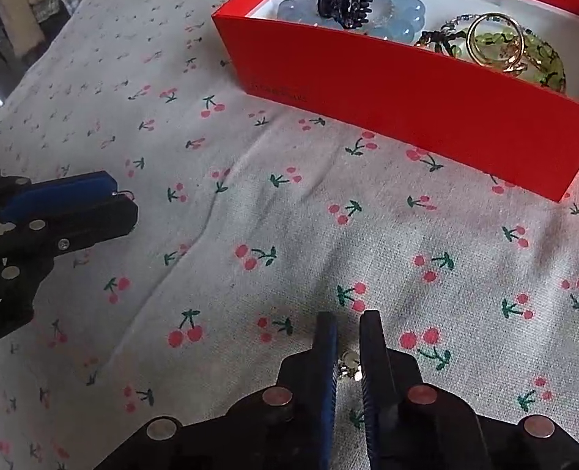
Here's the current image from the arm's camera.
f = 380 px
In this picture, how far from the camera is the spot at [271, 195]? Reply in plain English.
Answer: By my estimate, the spot at [271, 195] is 16.3 cm from the camera.
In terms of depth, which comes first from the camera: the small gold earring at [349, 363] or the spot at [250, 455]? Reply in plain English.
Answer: Weighing the small gold earring at [349, 363] against the spot at [250, 455] for camera distance, the nearer is the spot at [250, 455].
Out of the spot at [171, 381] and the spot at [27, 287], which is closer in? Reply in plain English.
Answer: For the spot at [171, 381] versus the spot at [27, 287], closer to the camera is the spot at [27, 287].
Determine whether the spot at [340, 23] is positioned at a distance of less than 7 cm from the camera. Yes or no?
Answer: No
